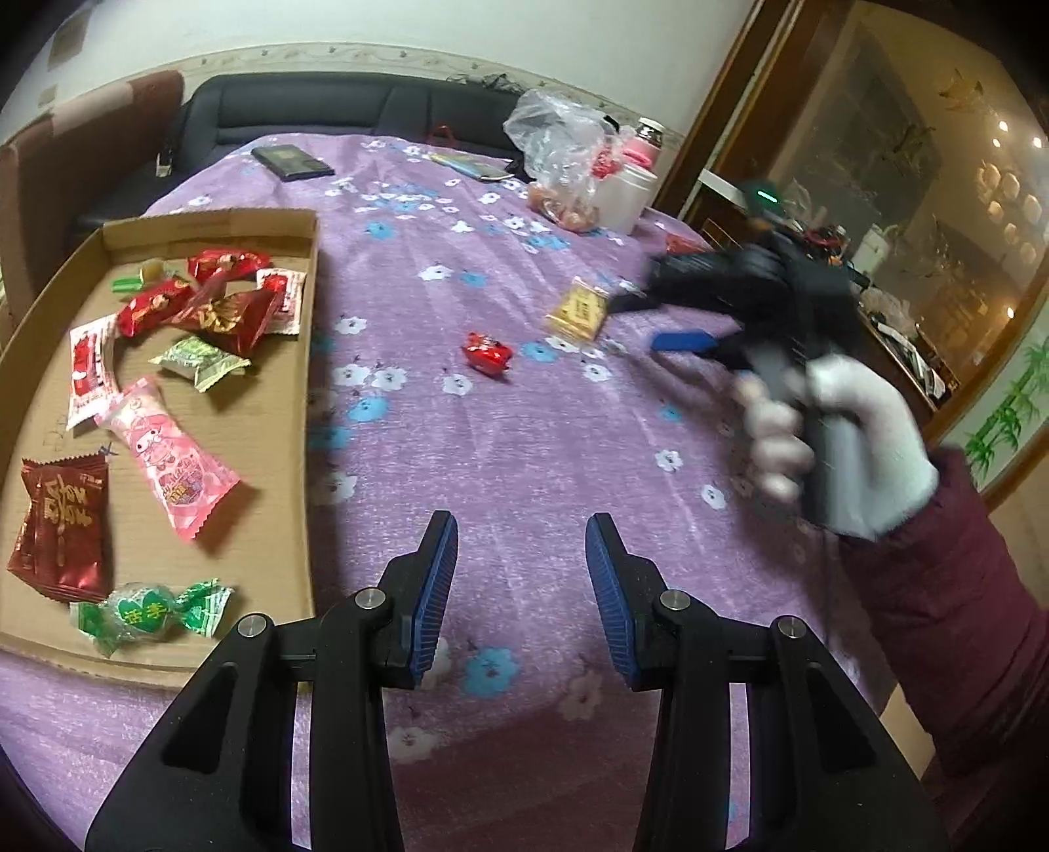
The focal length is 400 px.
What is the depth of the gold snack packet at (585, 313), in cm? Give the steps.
Actual size: about 4.1 cm
Edges: (560, 301), (604, 323)
Size in the image = sqrt((604 - 560)^2 + (323 - 301)^2) = 49 px
Depth = focal length * actual size / size in the image = 400 * 4.1 / 49 = 33.5 cm
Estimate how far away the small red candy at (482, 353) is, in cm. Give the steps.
Actual size: about 3.0 cm
Edges: (464, 345), (509, 365)
Size in the image = sqrt((509 - 464)^2 + (365 - 345)^2) = 49 px
Depth = focal length * actual size / size in the image = 400 * 3.0 / 49 = 24.5 cm
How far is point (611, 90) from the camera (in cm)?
130.4
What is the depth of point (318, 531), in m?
0.151
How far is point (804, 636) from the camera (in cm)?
5.9
